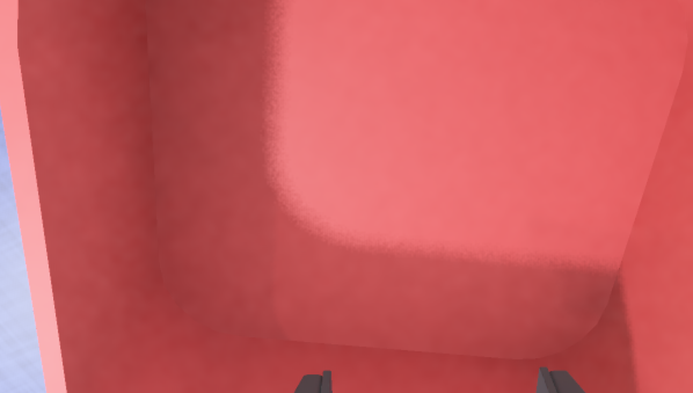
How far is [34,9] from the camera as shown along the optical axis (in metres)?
0.124

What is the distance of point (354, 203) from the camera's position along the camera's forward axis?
20.7cm

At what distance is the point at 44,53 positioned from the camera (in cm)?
13.1

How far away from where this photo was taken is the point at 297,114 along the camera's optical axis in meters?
0.196

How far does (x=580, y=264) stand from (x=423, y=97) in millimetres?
84

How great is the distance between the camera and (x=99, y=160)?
162 mm

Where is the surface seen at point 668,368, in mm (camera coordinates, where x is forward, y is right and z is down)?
(172, 96, 51)

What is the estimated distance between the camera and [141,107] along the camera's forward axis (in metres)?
0.190

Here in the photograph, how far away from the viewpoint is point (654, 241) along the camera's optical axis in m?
0.189

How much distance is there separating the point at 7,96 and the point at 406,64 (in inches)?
4.23

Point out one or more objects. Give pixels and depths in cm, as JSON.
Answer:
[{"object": "bin", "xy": [414, 198], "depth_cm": 20.5}]

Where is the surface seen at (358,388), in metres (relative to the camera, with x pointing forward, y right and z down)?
(0.208, 0.004, 0.067)

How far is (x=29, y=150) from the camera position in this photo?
0.129 m
